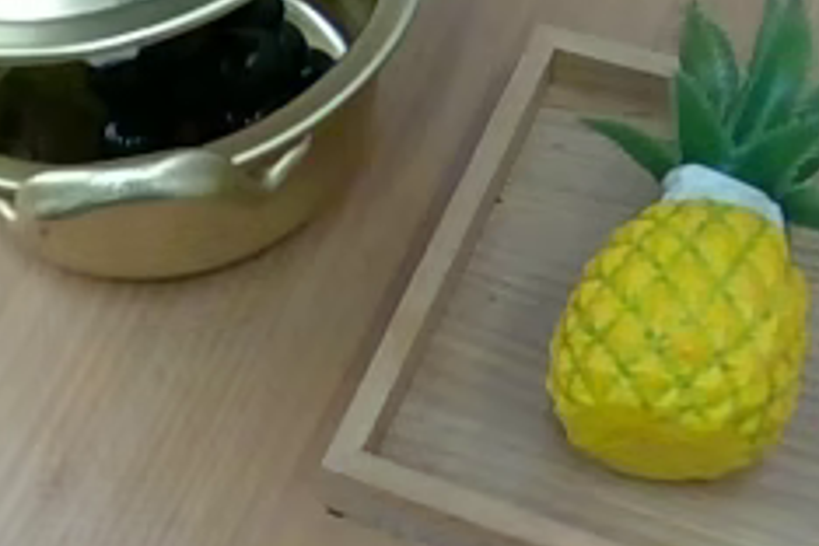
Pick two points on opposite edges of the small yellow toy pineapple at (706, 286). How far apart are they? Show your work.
Actual span ~ 12.3 cm
Edges: (657, 477), (780, 3)
Apparent span = sqrt((780 - 657)**2 + (477 - 3)**2) = 490 px
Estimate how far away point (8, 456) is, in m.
0.384
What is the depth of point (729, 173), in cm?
33.4
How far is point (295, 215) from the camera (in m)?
0.393
